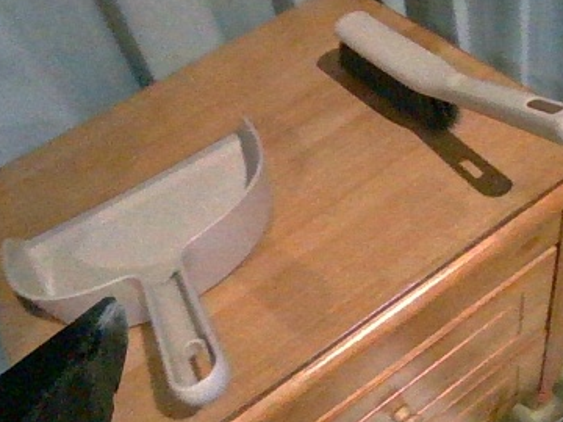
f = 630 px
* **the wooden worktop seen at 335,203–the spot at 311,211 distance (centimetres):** 2
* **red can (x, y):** No red can visible
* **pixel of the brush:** 446,92
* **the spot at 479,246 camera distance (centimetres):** 43
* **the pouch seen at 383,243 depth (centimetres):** Pouch not visible
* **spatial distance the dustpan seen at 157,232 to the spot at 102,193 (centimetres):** 9
